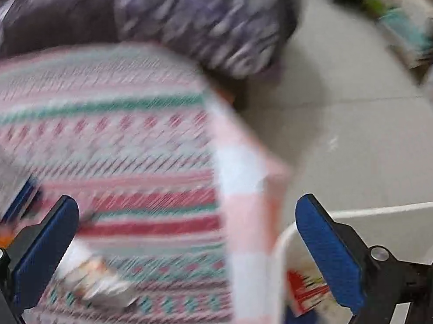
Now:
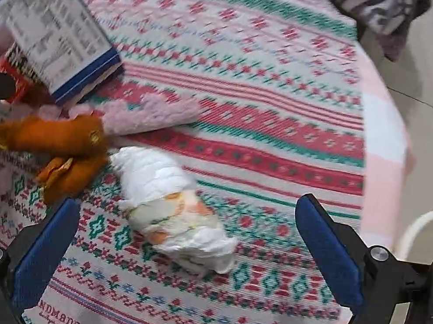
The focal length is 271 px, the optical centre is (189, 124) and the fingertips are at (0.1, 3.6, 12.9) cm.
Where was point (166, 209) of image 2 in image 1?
[81, 273]
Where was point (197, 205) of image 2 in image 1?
[99, 267]
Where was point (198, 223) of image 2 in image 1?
[101, 277]
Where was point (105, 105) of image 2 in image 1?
[37, 216]
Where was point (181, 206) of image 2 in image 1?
[90, 269]
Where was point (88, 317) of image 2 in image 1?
out of view
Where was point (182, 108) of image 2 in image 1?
[83, 206]
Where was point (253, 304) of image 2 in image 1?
[162, 322]
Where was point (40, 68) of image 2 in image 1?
out of view
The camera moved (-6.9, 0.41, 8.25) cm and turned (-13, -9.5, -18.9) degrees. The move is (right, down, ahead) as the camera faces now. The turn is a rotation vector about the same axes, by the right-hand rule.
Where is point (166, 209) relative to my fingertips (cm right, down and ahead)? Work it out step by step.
Same point in image 1: (81, 273)
Lens distortion: too large to triangulate
Depth: about 12.8 cm
Right of the camera: about -1.1 cm
Down from the camera: about 4.2 cm
From the fingertips = (right, down, depth) - fingertips = (-1.1, 4.2, 12.8) - (0.1, 3.6, 12.9) = (-1.2, 0.6, -0.1) cm
Between the fingers? yes
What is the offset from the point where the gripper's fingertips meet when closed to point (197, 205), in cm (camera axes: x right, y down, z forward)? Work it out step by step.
Same point in image 1: (99, 267)
Lens distortion: too large to triangulate
Depth: about 13.1 cm
Right of the camera: about 0.4 cm
Down from the camera: about 4.1 cm
From the fingertips = (right, down, depth) - fingertips = (0.4, 4.1, 13.1) - (0.1, 3.6, 12.9) = (0.3, 0.5, 0.2) cm
Between the fingers? yes
